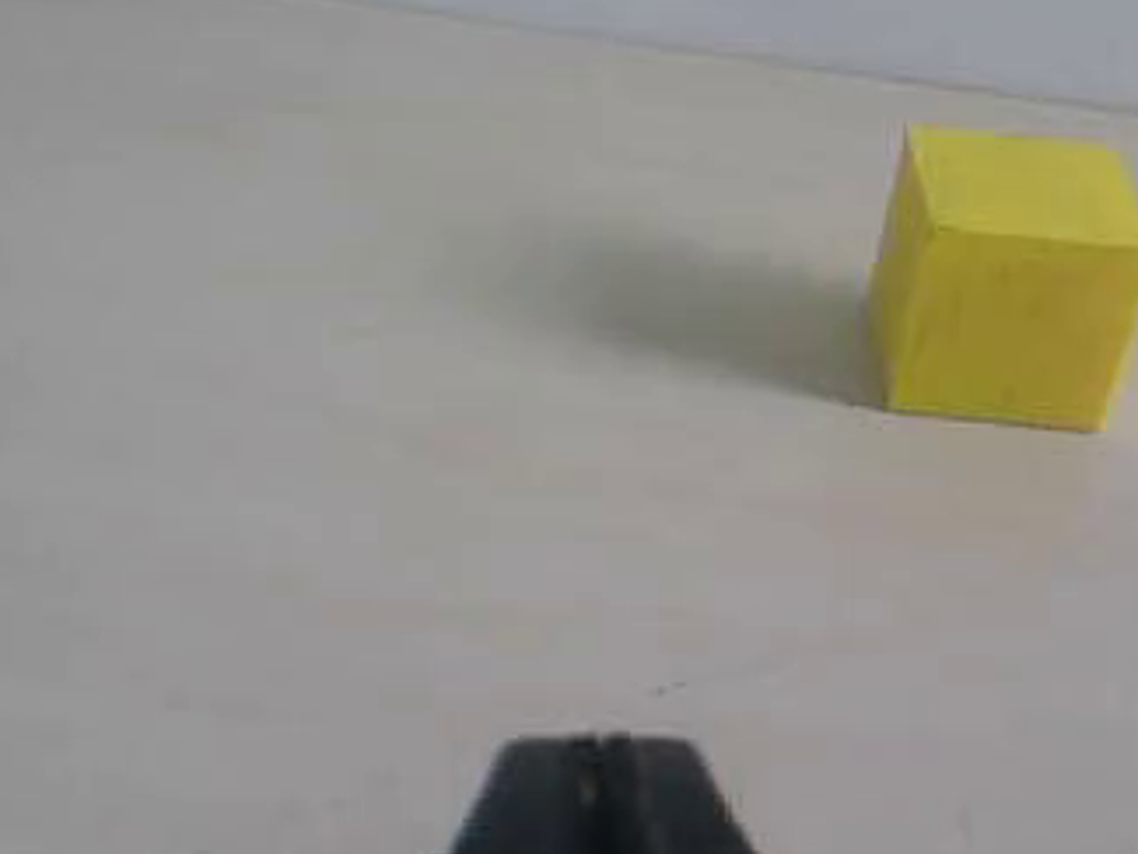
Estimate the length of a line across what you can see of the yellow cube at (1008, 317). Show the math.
Real size ≈ 8.0 cm
Edge pixels: (998, 420), (1027, 138)
Apparent size = √((1027 - 998)² + (420 - 138)²) = 283 px
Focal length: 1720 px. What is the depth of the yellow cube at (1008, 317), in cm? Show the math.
Distance = focal length · real size / apparent size = 1720 · 8.0 / 283 = 48.6 cm
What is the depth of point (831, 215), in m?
0.573
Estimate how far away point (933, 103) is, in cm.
65.4
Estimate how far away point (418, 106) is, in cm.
61.6
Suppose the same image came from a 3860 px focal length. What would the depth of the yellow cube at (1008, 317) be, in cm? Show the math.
Distance = focal length · real size / apparent size = 3860 · 8.0 / 283 = 109.1 cm
